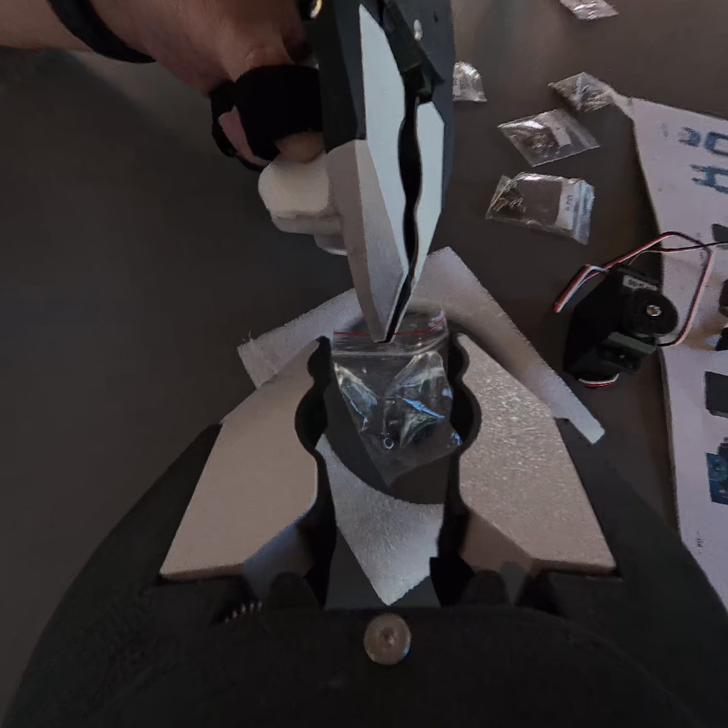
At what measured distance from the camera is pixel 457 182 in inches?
9.12

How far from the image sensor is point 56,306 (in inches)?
7.33

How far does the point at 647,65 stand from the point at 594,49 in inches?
1.73

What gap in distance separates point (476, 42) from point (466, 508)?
0.36 meters

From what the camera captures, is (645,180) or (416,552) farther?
(645,180)

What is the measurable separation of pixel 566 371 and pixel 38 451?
230 millimetres

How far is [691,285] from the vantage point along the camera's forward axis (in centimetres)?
19.7

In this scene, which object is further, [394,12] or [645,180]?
[645,180]

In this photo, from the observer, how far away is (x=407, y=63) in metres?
0.15

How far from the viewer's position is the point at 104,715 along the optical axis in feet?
0.15

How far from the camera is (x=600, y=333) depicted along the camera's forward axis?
6.23 inches

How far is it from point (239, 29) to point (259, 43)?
0.034 feet

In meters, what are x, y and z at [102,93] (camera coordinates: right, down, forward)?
(-0.153, -0.160, 0.245)

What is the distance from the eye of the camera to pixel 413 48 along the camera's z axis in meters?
0.14

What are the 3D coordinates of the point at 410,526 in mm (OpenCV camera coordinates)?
(19, 64, 147)

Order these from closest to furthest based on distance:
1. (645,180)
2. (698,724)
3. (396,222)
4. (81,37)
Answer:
1. (698,724)
2. (396,222)
3. (81,37)
4. (645,180)

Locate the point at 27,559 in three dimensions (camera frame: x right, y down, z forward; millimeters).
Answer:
(-119, 70, 145)

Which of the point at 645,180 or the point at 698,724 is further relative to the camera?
the point at 645,180

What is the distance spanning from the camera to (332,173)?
127 mm

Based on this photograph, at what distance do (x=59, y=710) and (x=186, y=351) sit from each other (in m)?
0.14

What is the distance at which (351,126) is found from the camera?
0.12 m

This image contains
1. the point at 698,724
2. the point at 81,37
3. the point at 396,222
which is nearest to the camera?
the point at 698,724

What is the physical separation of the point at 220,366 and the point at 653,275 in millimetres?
240
